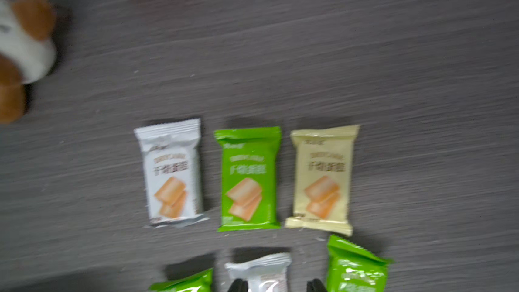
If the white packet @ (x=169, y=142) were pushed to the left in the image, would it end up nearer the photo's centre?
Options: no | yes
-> no
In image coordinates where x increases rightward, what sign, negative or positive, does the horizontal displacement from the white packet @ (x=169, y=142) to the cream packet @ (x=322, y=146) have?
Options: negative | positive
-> positive
